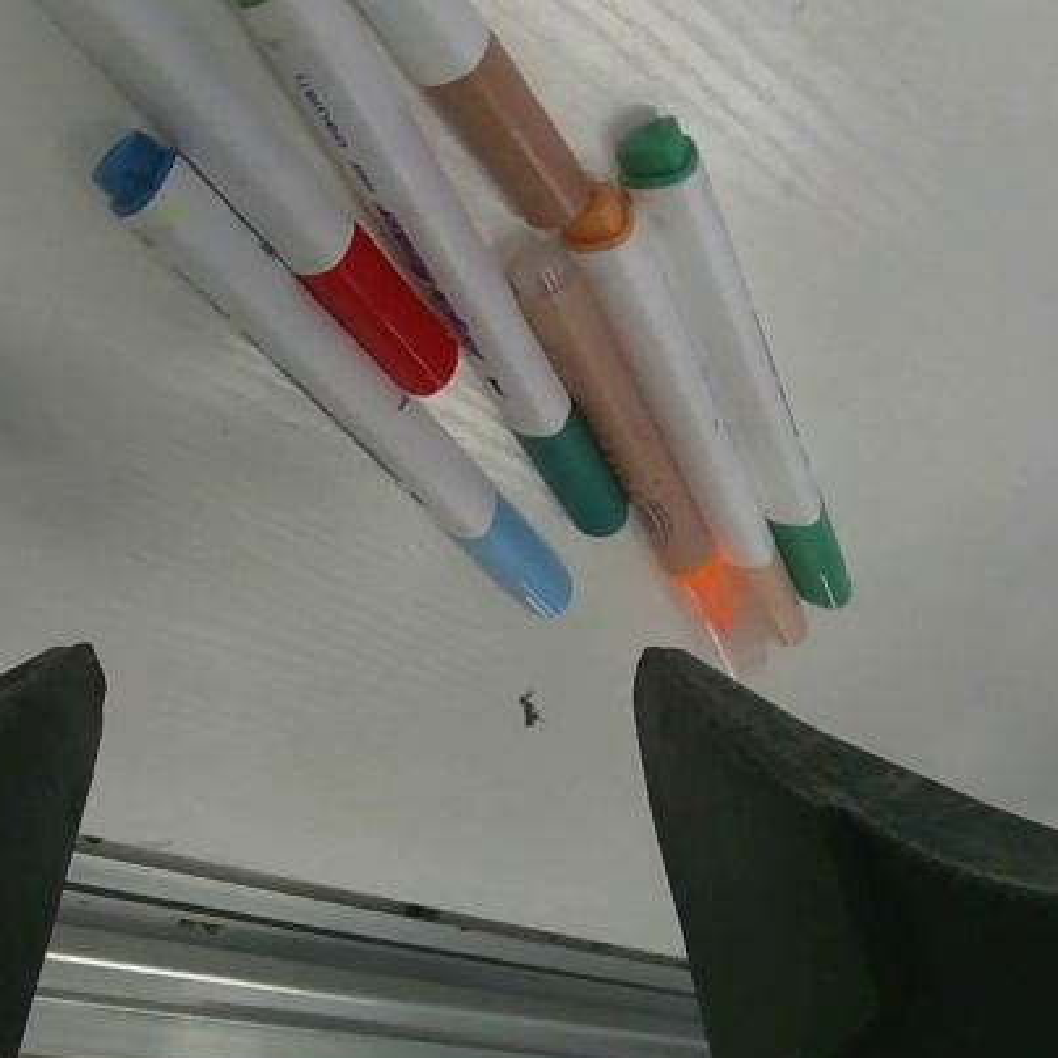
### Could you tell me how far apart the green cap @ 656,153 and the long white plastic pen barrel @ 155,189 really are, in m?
0.079 m

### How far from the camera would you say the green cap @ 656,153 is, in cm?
16.4 cm

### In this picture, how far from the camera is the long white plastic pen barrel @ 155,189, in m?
0.150 m

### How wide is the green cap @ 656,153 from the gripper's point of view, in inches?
0.5 in

